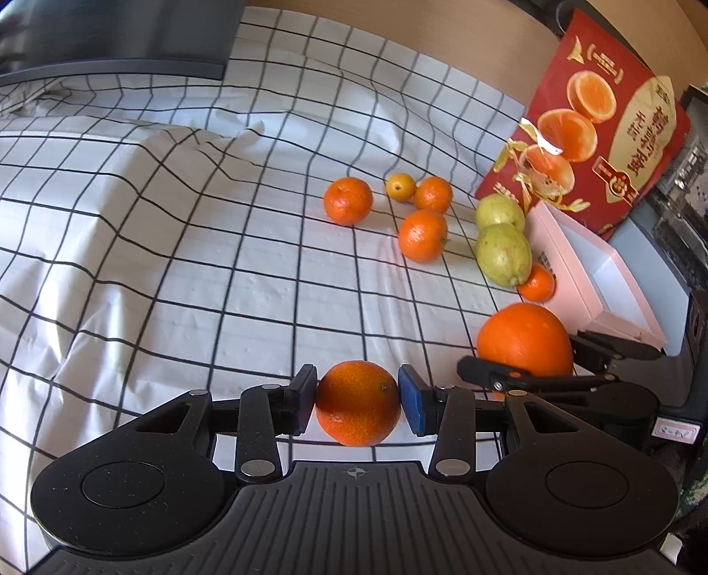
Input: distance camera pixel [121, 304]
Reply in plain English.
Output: Approximately 167 mm.
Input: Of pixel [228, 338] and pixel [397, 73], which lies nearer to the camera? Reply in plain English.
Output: The nearer one is pixel [228, 338].
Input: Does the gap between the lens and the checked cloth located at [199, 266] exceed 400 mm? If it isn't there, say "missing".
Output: Nope
